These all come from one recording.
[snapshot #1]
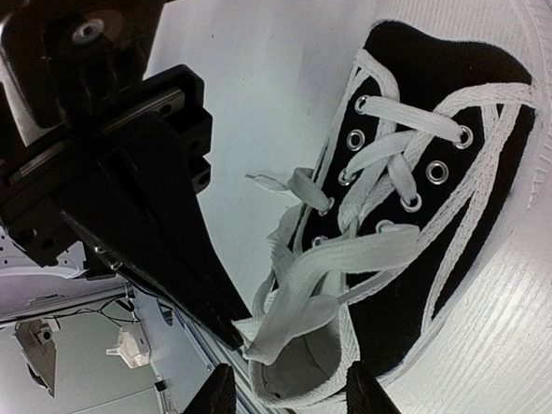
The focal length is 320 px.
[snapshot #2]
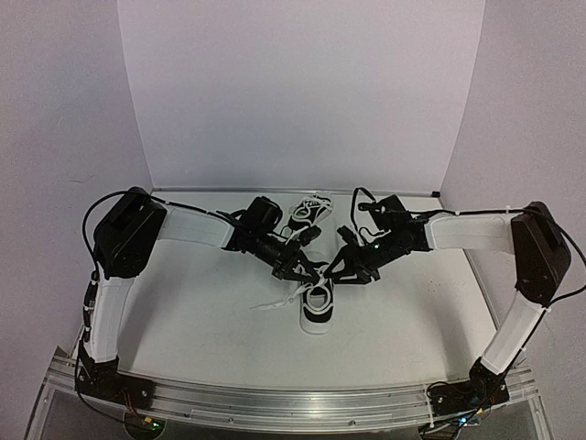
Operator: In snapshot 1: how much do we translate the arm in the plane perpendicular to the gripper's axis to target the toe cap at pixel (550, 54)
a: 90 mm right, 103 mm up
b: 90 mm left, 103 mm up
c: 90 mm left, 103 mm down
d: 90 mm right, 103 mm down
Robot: a
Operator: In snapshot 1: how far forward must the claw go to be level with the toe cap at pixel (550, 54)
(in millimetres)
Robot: 34 mm
